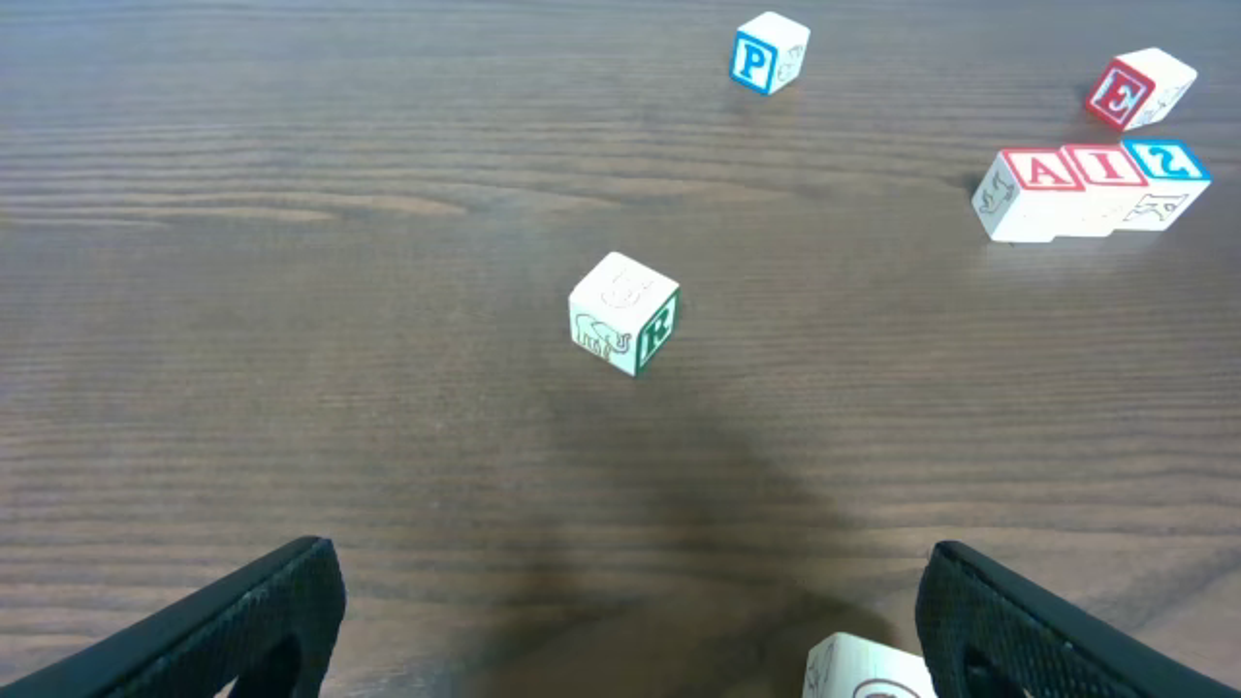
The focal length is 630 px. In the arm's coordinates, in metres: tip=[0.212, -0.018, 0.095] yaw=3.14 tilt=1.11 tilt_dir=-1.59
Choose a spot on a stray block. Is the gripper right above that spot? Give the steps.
Stray block: at (1145, 84)
Spot straight below the gripper: (611, 690)
Offset right in the image ≈ 0.278 m
Offset up in the image ≈ 0.282 m
Image right, in the arm's axes = (cos(yaw), sin(yaw)) = (cos(3.14), sin(3.14)) = (-1.000, 0.002)
Image up, in the arm's axes = (-sin(yaw), cos(yaw)) = (-0.002, -1.000)
Move = offset right × image right + offset up × image up = 0.278 × (-1.000, 0.002) + 0.282 × (-0.002, -1.000) = (-0.279, -0.281) m
Target = tip + move = (0.212, -0.018) + (-0.279, -0.281) = (-0.067, -0.299) m
Length of the move = √((-0.279)² + (-0.281)²) = 0.396 m
Lined up (within 0.02 m)? 0.396 ≥ 0.02, so no
